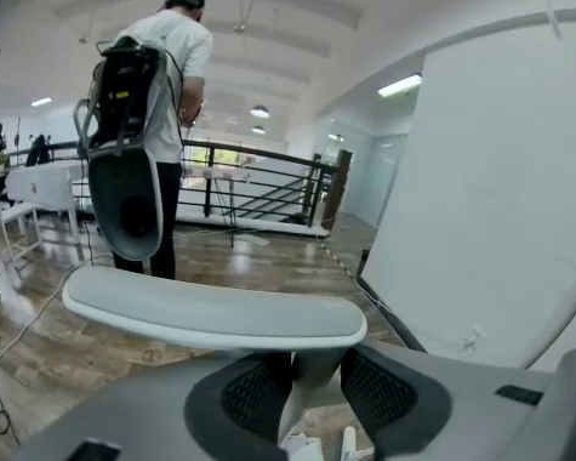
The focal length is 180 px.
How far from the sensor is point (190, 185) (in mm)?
2311

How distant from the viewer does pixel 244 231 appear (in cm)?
232.6

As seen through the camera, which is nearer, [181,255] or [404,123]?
[181,255]

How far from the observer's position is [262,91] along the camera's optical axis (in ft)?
15.935

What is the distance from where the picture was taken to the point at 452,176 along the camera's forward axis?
78.2 cm

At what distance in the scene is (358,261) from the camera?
204.9 cm

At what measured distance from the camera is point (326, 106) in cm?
286.6

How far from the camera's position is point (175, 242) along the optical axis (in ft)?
5.715

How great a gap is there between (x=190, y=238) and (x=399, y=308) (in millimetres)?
2041

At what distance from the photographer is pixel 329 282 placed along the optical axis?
1.532 metres

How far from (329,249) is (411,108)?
11.087 feet

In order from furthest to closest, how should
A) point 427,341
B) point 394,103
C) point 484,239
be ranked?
point 394,103, point 427,341, point 484,239

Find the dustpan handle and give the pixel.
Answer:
[215, 311]

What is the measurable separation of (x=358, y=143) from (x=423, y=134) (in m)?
3.853

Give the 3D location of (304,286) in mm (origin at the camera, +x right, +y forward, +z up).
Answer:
(131, 1416, -452)

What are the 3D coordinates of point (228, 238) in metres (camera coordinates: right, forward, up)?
(-0.669, 2.045, -0.082)

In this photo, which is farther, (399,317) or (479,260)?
(399,317)

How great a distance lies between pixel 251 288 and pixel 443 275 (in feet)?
4.116
